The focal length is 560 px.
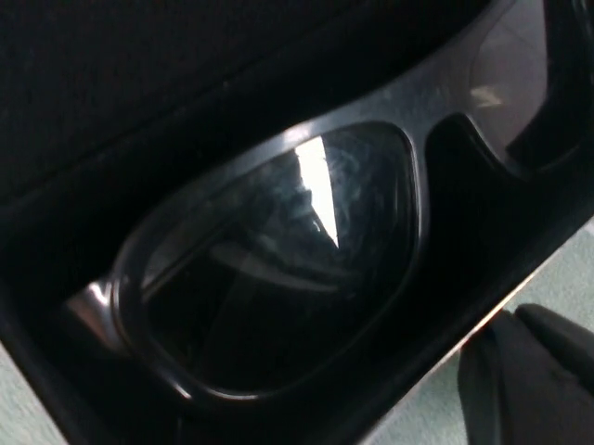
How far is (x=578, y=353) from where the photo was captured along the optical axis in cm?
9.0

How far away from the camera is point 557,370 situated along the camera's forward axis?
0.086 metres

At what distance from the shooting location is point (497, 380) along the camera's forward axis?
84 millimetres

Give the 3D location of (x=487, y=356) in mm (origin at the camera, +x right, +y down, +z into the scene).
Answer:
(32, 21, 93)

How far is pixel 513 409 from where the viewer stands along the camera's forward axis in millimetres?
75

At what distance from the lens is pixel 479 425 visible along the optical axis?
0.326 ft

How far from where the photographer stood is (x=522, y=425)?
7.1 centimetres

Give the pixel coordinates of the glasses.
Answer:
(279, 270)

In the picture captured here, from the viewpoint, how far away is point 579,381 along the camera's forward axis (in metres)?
0.083

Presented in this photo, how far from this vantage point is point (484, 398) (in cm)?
9.3
